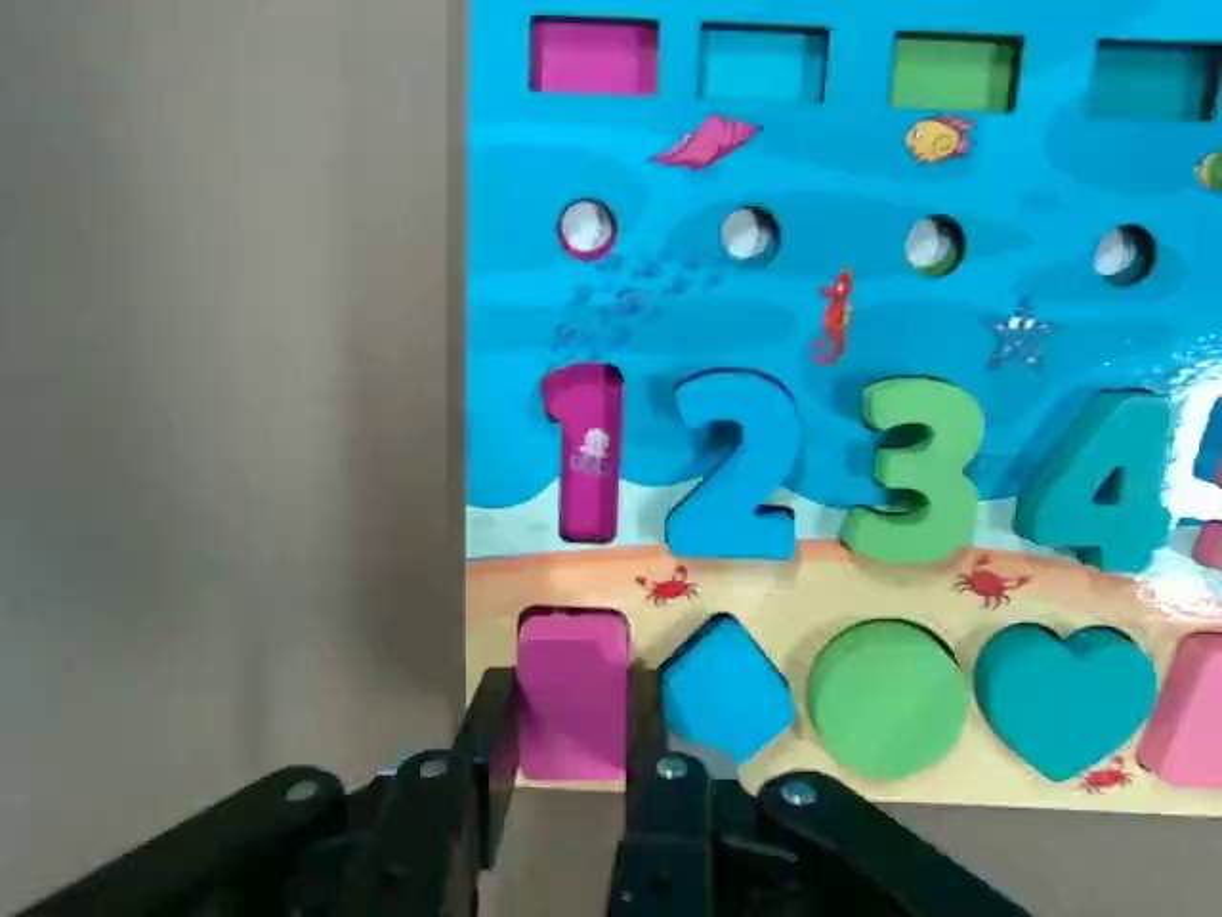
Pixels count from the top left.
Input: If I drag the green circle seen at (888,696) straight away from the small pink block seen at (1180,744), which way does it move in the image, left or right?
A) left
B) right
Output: A)
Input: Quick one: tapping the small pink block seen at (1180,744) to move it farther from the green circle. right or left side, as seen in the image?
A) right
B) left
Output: B)
